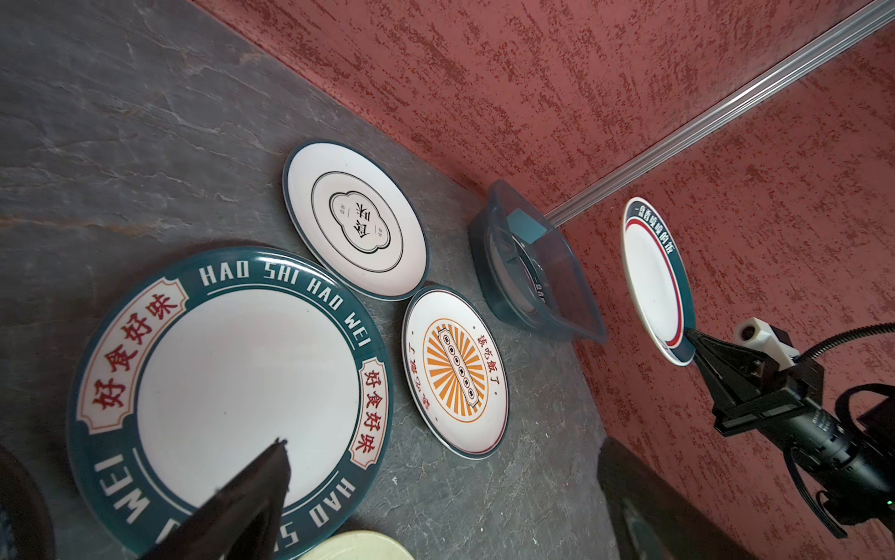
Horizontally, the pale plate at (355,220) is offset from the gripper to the left.
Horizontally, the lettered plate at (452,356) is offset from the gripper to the right.
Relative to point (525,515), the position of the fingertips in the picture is higher.
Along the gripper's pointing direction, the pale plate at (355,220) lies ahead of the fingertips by 27.2 cm.
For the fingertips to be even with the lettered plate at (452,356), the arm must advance 22.8 cm.
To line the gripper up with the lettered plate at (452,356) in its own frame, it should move 1.3 cm to the right and 15.3 cm down.
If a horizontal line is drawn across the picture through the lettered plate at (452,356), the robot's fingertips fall below it.
